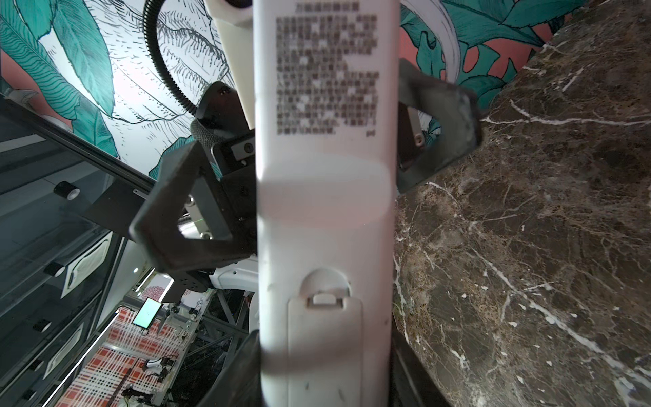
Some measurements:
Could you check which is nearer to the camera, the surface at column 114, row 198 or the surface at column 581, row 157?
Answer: The surface at column 581, row 157
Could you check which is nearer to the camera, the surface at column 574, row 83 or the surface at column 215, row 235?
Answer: The surface at column 215, row 235
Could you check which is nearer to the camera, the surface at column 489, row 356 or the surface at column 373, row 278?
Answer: The surface at column 373, row 278
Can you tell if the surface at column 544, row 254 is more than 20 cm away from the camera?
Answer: Yes
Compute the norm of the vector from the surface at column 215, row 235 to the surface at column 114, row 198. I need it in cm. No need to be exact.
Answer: Approx. 84 cm
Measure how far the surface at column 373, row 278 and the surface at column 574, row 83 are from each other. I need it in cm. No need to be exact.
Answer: Approx. 53 cm
